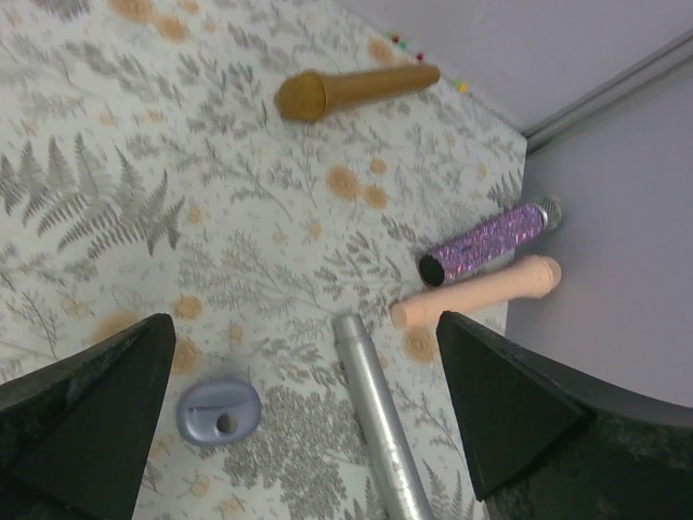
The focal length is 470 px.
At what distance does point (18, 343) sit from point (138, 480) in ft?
0.831

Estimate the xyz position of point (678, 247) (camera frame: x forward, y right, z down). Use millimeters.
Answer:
(469, 314, -12)

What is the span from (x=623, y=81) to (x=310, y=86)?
0.403 meters

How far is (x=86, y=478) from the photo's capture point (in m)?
0.087

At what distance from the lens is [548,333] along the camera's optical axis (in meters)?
0.547

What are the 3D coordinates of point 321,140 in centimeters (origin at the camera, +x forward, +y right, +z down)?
(49.3, -2.8, -12.6)

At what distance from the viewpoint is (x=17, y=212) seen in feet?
1.060

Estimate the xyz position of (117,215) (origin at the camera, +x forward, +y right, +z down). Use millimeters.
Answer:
(360, -184, -36)

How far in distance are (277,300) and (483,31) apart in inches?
16.99

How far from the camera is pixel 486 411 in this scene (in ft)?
0.368

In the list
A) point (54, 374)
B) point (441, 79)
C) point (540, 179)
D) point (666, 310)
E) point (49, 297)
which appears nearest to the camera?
point (54, 374)

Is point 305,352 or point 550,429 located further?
point 305,352

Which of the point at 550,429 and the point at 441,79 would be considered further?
the point at 441,79

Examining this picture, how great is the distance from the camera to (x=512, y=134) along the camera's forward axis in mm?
673

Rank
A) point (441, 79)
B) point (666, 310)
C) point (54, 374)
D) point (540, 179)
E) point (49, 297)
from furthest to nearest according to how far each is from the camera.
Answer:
point (540, 179), point (441, 79), point (666, 310), point (49, 297), point (54, 374)

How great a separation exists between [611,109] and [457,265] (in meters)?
0.318

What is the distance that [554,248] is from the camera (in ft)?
1.960

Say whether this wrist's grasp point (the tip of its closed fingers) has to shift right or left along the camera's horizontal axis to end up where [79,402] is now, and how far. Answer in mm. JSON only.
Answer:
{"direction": "left", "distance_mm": 37}

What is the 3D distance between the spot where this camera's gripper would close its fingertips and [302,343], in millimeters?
272

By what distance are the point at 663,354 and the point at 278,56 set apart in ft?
1.535

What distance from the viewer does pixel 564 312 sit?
0.542 metres

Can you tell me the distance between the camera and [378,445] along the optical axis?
1.296ft

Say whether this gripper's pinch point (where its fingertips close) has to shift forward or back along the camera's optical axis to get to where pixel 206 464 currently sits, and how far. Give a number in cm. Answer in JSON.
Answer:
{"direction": "forward", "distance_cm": 19.4}

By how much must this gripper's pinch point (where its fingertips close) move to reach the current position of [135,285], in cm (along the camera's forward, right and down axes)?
(20.4, -15.1, 0.0)

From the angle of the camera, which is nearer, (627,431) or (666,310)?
(627,431)

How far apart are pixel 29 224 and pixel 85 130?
0.302 ft

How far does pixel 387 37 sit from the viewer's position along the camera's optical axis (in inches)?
23.99
